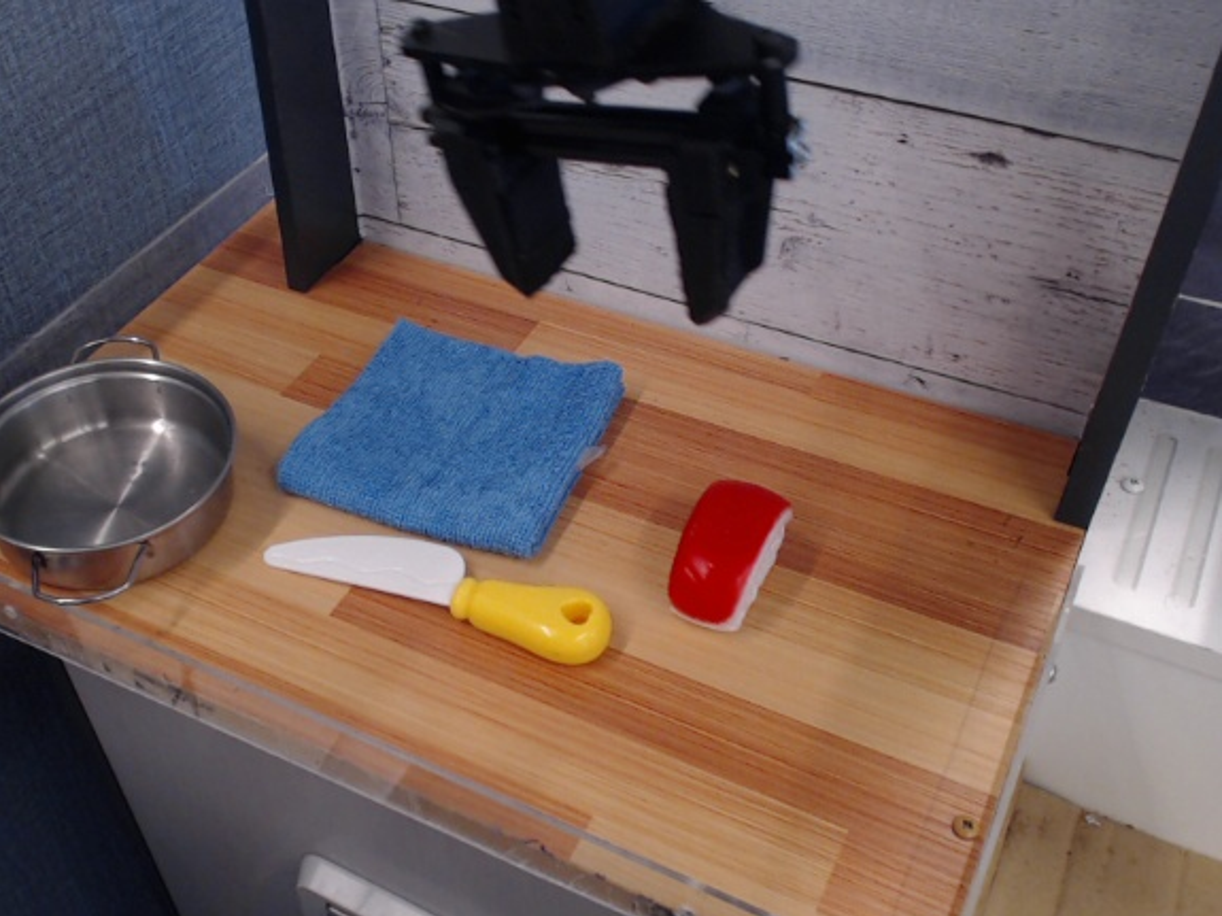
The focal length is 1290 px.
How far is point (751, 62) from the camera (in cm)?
26.7
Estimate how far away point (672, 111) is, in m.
0.30
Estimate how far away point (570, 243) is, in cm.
35.5
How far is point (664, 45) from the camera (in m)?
0.28
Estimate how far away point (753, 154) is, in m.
0.28
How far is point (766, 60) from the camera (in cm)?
26.6
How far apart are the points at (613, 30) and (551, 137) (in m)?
0.04
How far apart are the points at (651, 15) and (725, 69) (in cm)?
3.0
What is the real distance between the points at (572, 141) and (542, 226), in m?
0.04
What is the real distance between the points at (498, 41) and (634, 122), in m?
0.04
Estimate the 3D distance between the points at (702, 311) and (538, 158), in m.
0.06
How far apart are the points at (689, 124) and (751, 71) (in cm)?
2.0
